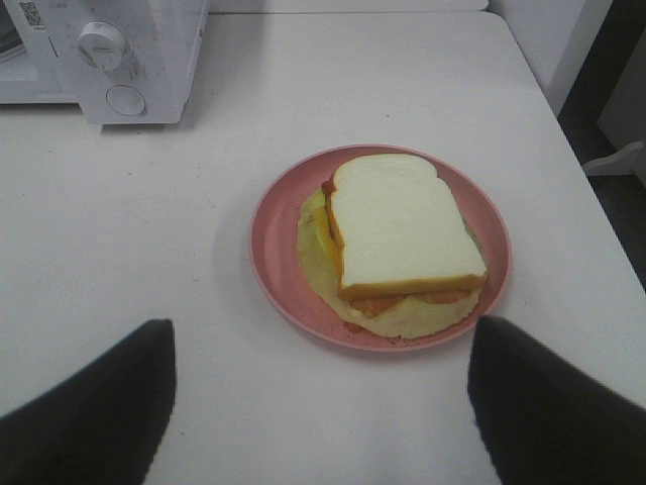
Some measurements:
tcp to the sandwich at [399, 227] along the approach axis, how far
A. 25.6cm
B. 12.9cm
C. 50.9cm
A.
Along the approach direction, how far is the round pink plate at [275, 254] past the fingertips?
A. 28.4cm
B. 15.4cm
A.
Looking at the image, how far left or right of the fingertips is the round pink plate at [275, 254]?
A. left by 3.4cm
B. right by 3.4cm
A.
In which direction and by how much should the end effector translate sideways to align with the sandwich at [399, 227]?
A. left by 6.3cm
B. right by 6.3cm
B.
